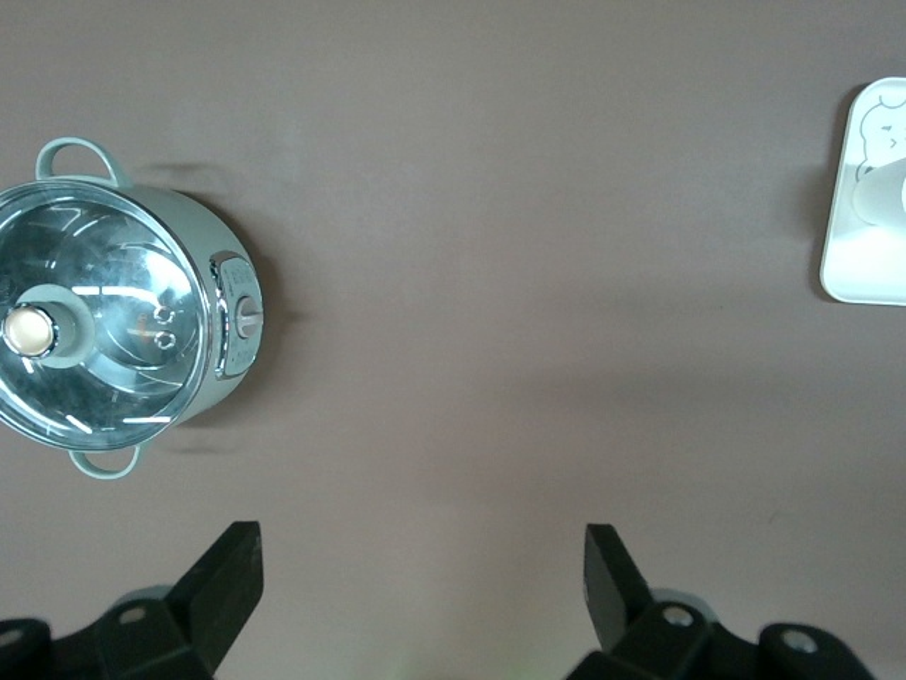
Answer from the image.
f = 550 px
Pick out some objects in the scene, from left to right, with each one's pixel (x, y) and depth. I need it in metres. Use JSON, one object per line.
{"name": "electric cooking pot", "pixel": [128, 310], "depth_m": 0.550}
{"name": "white tray", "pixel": [862, 262], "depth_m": 0.567}

